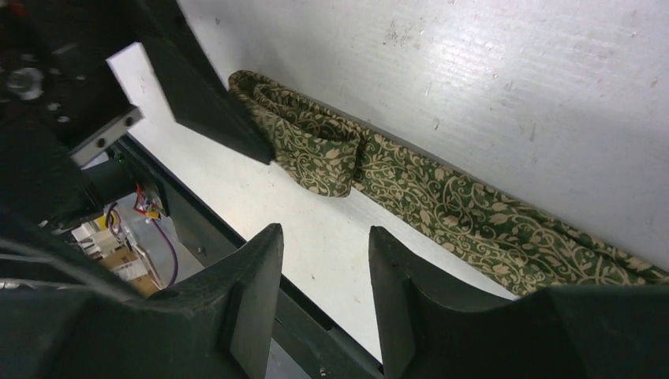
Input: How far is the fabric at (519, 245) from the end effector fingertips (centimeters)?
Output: 8.1 cm
